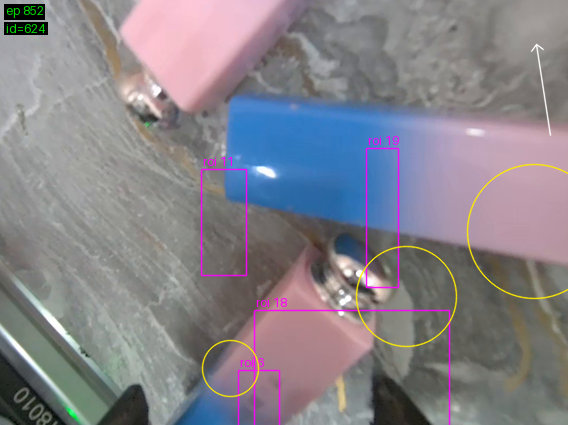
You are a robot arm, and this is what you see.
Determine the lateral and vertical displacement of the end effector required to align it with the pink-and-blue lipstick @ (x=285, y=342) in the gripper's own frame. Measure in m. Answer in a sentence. You point straight at the pink-and-blue lipstick @ (x=285, y=342) after moving 0.005 m right and 0.027 m up.
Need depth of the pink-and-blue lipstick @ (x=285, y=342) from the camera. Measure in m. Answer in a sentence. The pink-and-blue lipstick @ (x=285, y=342) appears at a camera distance of 0.076 m.
